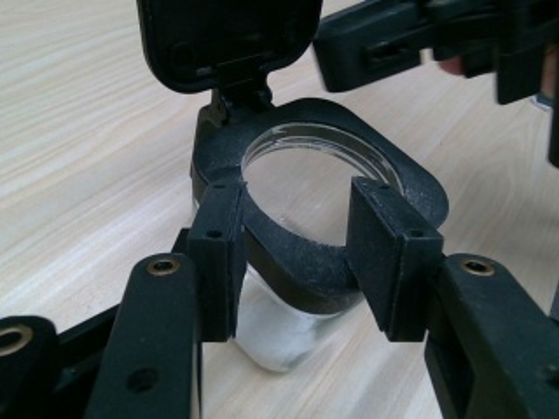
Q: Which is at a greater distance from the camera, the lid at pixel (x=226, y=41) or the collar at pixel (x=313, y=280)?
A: the lid
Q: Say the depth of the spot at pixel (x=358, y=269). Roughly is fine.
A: 10 cm
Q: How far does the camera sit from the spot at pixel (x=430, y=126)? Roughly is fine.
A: 31 cm
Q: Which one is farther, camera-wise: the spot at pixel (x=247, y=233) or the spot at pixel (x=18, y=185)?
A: the spot at pixel (x=18, y=185)
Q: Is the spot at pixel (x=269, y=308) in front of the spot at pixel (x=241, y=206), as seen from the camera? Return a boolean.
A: false
